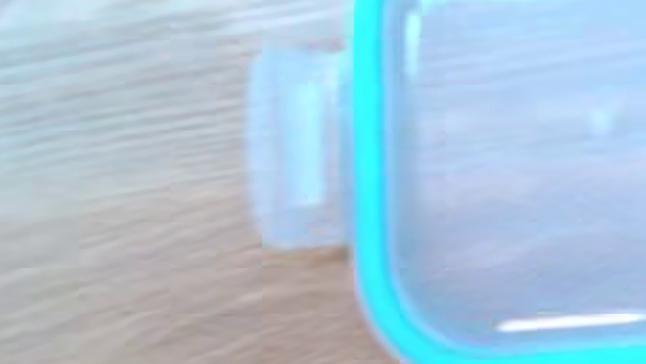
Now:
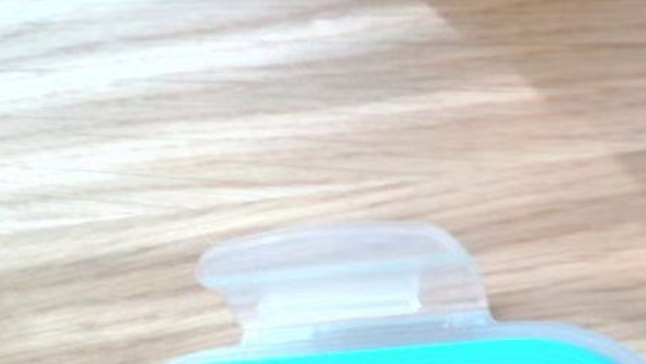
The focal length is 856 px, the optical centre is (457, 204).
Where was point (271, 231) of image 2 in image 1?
out of view
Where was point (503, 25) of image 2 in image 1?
out of view
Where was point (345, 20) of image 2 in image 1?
out of view
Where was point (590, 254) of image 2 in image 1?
out of view
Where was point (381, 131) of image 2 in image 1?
out of view
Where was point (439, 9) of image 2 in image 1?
out of view
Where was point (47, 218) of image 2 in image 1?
out of view
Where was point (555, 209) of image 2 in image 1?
out of view
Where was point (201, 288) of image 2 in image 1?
out of view
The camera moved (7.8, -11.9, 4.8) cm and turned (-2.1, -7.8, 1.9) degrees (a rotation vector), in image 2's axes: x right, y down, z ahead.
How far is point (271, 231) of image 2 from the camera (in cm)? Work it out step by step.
Match in image 1: out of view, so can't triangulate
Estimated depth ≈ 17.2 cm
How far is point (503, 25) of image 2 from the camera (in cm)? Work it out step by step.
Match in image 1: out of view, so can't triangulate
Estimated depth ≈ 16.3 cm
